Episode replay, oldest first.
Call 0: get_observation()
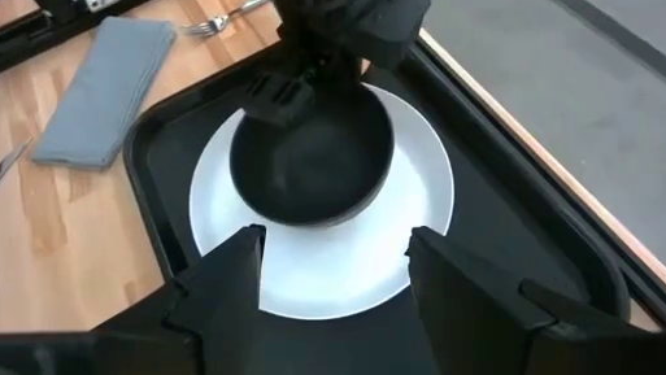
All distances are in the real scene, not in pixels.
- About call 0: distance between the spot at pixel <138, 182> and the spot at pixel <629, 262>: 47.6 cm.
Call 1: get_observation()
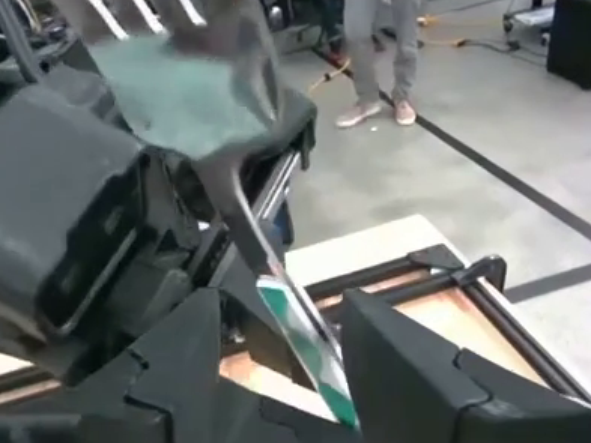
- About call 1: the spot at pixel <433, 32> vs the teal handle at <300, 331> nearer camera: The teal handle at <300, 331>.
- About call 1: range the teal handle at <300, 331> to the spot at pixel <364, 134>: 309.9 cm.
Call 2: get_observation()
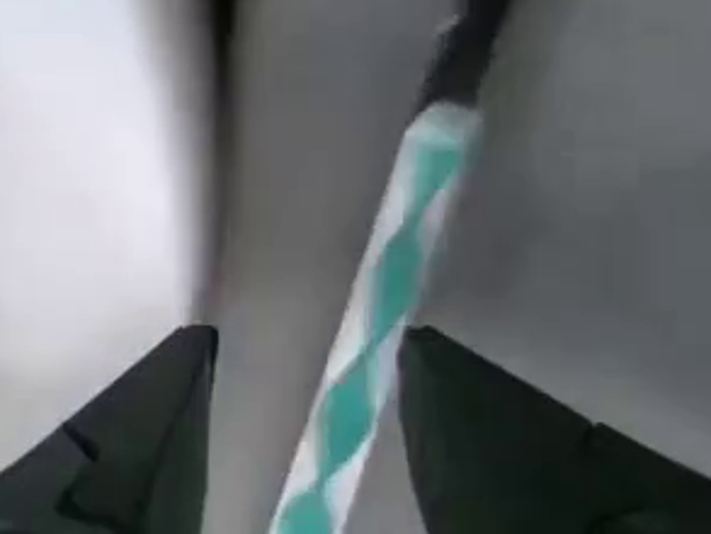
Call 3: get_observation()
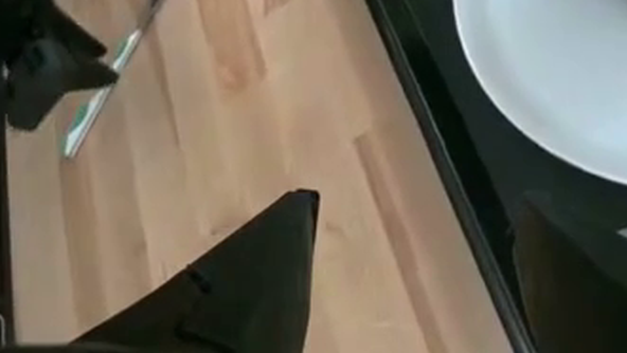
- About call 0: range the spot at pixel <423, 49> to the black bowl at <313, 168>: 20.1 cm.
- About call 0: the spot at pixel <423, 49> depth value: 49.6 cm.
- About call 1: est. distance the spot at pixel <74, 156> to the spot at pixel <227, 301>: 6.8 cm.
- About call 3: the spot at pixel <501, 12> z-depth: 35.5 cm.
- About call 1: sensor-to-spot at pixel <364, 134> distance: 315.6 cm.
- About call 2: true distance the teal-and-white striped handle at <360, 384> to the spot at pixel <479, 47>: 5.8 cm.
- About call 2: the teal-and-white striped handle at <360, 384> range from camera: 12.4 cm.
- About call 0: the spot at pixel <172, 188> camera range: 46.6 cm.
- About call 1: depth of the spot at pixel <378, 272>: 75.2 cm.
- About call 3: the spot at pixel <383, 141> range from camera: 38.7 cm.
